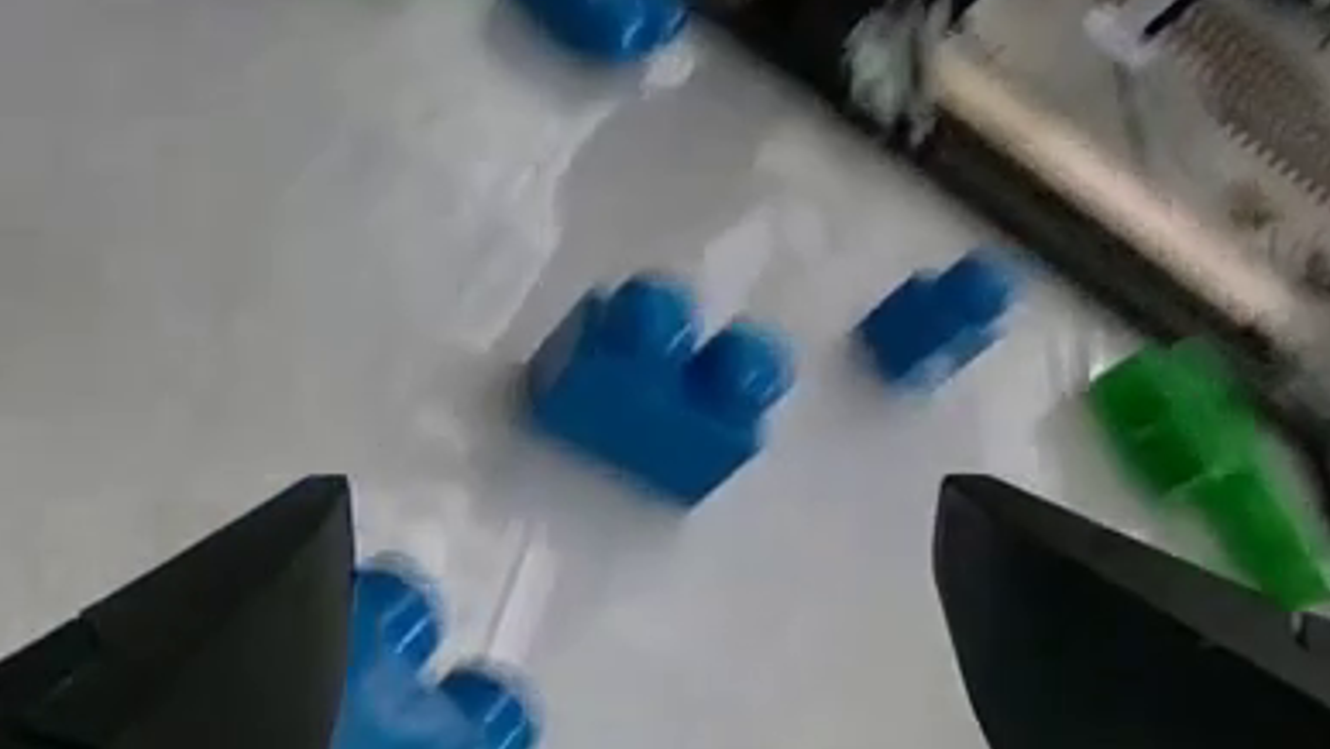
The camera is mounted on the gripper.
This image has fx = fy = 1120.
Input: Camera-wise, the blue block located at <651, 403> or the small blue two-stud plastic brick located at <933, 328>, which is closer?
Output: The blue block.
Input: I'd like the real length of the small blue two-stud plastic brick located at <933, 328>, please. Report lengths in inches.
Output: Roughly 2.4 in.
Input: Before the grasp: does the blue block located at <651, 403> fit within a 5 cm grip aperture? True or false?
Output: False.
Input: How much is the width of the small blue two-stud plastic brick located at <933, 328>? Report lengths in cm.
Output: Roughly 3.8 cm.
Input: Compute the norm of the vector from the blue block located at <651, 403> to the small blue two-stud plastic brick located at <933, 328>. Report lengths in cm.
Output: Roughly 16.8 cm.
